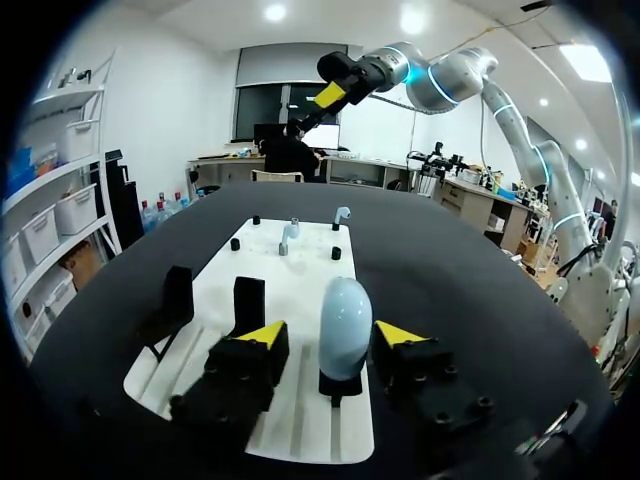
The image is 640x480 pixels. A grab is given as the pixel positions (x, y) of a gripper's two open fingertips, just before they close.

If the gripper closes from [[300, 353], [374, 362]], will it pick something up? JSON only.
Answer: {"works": true}

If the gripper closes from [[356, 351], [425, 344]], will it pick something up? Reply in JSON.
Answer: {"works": false, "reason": "finger_hits_object"}

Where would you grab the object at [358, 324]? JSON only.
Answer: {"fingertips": [[295, 343], [384, 349]]}

